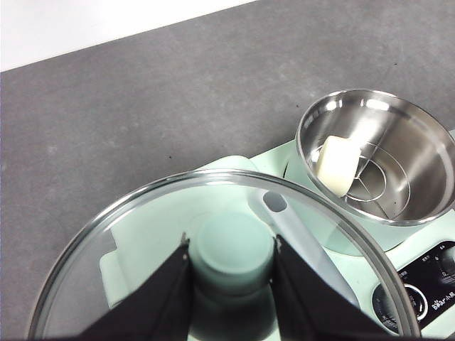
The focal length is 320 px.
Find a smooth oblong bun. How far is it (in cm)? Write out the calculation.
Position in the image: (337, 165)
Opposite edges: (317, 161), (356, 170)
Apparent size = sqrt((356 - 317)**2 + (170 - 161)**2) = 40 px
Real size ~ 3.9 cm
Distance = focal length * real size / apparent size = 320 * 3.9 / 40 = 31.2 cm
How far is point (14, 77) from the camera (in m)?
0.53
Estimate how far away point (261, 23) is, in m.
0.65
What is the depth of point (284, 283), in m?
0.09
